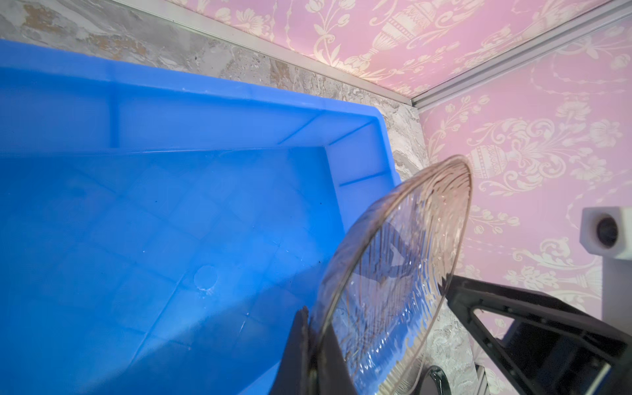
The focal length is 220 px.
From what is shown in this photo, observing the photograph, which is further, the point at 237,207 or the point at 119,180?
the point at 237,207

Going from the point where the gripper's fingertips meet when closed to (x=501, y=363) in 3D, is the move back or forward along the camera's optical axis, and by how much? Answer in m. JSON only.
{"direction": "forward", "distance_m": 0.042}

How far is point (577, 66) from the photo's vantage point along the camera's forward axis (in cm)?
45.2

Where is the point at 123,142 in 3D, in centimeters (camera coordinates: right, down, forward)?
(-13.8, -3.5, 16.0)

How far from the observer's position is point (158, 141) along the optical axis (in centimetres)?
17.4

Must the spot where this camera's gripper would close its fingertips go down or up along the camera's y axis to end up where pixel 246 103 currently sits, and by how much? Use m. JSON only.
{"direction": "up", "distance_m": 0.111}

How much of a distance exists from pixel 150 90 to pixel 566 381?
0.28 metres

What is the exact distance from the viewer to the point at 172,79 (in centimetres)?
12.5

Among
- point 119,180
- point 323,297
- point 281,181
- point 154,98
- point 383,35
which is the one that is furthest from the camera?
point 383,35

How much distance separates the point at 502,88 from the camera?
53.7cm

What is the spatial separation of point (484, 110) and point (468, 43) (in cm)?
19.7

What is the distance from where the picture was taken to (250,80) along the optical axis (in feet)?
0.90

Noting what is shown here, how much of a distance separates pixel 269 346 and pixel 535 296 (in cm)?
23.3

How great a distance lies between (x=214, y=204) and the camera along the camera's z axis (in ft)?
0.70

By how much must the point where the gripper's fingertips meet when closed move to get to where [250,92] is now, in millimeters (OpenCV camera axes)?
(-44, -117, 62)

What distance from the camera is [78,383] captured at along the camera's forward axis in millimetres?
140

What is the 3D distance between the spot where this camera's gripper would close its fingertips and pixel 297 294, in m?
0.18

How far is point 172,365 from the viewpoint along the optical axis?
0.567ft

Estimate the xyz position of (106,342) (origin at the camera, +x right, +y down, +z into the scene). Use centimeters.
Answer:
(-14.2, 9.5, 15.1)

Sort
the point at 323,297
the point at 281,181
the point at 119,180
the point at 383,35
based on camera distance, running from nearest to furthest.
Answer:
the point at 323,297, the point at 119,180, the point at 281,181, the point at 383,35

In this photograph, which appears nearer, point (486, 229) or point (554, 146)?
point (554, 146)

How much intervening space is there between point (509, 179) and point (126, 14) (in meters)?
0.75

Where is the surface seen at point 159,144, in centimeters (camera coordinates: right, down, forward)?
(-12.5, -3.7, 17.9)

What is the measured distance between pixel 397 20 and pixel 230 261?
1.298 ft

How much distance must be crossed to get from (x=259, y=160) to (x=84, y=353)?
194 mm

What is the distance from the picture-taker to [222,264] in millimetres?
210
